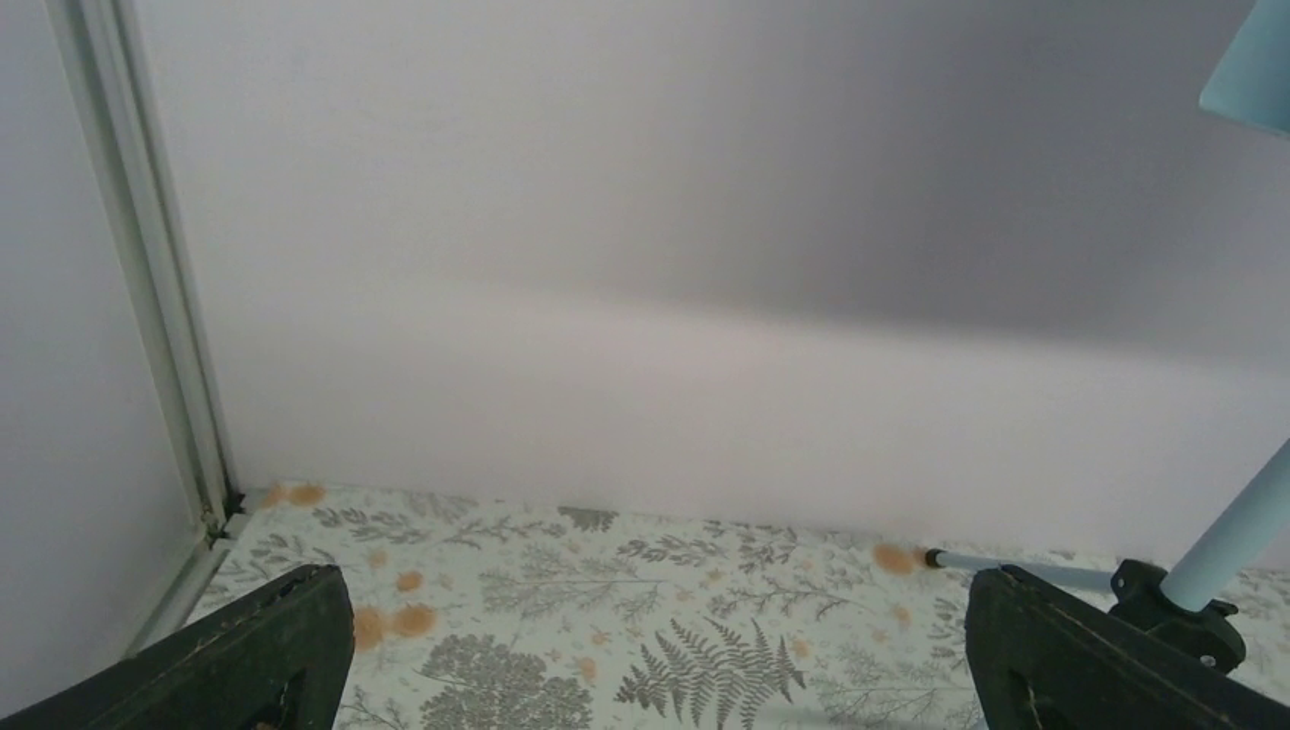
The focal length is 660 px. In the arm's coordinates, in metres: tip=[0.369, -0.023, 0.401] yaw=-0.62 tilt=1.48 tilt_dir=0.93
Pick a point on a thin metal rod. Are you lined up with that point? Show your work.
Thin metal rod: at (1251, 520)
Going straight down, the gripper lands: below the image
Gap right in the image ~ 0.292 m
Gap up in the image ~ 0.159 m
Image right, in the arm's axes = (cos(yaw), sin(yaw)) = (cos(-0.62), sin(-0.62)) = (0.814, -0.581)
Image up, in the arm's axes = (-sin(yaw), cos(yaw)) = (0.581, 0.814)
Move = gap right * image right + gap up * image up = 0.292 * (0.814, -0.581) + 0.159 * (0.581, 0.814) = (0.330, -0.040) m
Goal = tip + move = (0.369, -0.023) + (0.330, -0.040) = (0.699, -0.063) m
Distance to move = sqrt(0.330**2 + (-0.040)**2) = 0.332 m
Lined up (within 0.02 m)? 0.332 >= 0.02, so no
